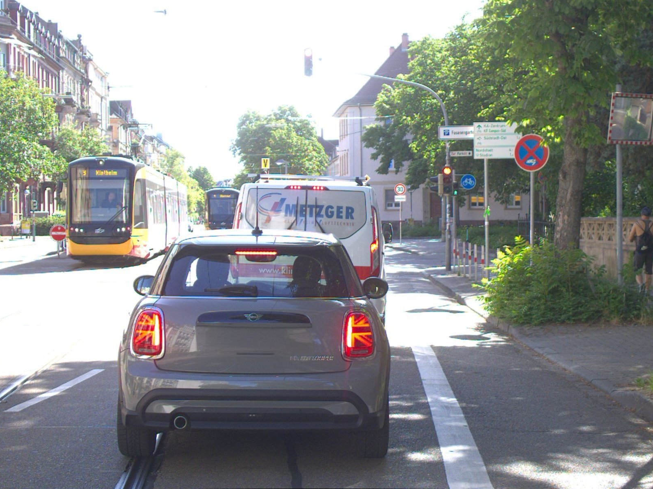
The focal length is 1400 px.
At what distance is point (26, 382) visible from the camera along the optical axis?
42.7 ft

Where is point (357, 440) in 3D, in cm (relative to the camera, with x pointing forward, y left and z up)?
(928, -21, -129)

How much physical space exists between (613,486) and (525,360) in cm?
765

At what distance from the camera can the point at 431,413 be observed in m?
11.3

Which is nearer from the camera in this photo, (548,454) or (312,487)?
(312,487)

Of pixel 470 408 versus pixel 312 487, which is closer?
pixel 312 487

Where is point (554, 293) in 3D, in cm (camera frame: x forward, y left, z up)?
(2036, -331, -70)

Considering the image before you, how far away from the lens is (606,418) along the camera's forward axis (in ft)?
37.1

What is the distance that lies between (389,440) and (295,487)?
0.92 metres

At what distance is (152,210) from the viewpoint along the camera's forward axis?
146 ft

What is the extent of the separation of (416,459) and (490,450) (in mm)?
690

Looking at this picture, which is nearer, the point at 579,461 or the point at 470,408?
the point at 579,461

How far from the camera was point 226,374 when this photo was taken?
8.30 meters

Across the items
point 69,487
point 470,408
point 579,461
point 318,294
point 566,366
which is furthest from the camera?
point 566,366

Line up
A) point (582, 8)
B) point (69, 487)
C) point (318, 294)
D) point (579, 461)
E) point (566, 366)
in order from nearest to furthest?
point (69, 487), point (318, 294), point (579, 461), point (566, 366), point (582, 8)

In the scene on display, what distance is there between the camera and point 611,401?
492 inches

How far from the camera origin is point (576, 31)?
65.3 ft

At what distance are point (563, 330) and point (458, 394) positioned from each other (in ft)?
24.1

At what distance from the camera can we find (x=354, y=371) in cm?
834

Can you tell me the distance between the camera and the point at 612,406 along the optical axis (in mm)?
12166

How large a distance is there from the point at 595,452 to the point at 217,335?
2938 mm

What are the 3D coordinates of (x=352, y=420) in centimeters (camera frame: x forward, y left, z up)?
(822, -15, -103)

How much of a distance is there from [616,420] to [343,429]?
12.3 feet
